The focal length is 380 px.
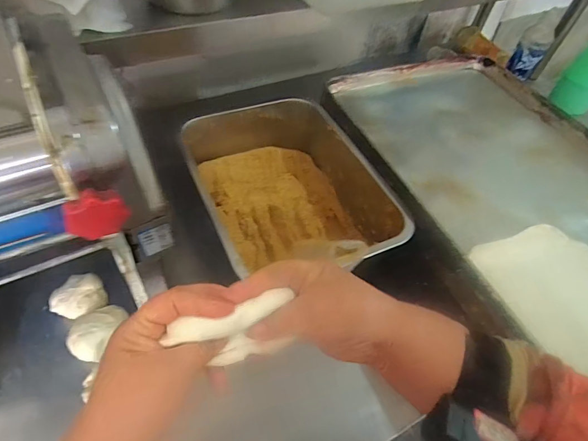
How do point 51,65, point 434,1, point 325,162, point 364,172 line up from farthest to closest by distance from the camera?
1. point 434,1
2. point 325,162
3. point 364,172
4. point 51,65

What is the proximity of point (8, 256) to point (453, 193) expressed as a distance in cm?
55.7

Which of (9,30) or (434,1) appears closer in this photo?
(9,30)

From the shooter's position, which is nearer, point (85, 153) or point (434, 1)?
point (85, 153)

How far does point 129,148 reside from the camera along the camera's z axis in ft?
1.12

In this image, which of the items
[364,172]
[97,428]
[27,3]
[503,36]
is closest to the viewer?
[97,428]

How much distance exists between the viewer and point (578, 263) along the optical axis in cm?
50.0

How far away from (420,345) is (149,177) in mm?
274

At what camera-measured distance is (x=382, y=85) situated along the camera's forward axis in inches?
29.60

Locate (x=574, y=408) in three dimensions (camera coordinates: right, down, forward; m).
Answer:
(0.179, 0.120, 0.248)

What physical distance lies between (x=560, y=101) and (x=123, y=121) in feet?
3.68

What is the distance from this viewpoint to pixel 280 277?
28.9 cm

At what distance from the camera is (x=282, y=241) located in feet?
2.08

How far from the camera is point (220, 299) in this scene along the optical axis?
271mm

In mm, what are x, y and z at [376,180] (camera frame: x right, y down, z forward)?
(125, -61, 582)

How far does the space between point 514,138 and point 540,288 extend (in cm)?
42.7

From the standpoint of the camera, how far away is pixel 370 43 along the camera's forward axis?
1087 millimetres

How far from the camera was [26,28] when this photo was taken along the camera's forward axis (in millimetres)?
349

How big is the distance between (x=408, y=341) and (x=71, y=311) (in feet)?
1.53

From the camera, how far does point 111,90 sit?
0.33m

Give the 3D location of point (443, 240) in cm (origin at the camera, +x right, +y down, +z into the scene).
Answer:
(19.4, 2.7, 49.9)

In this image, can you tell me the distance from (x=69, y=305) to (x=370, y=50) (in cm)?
99.6

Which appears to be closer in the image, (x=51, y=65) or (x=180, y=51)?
(x=51, y=65)
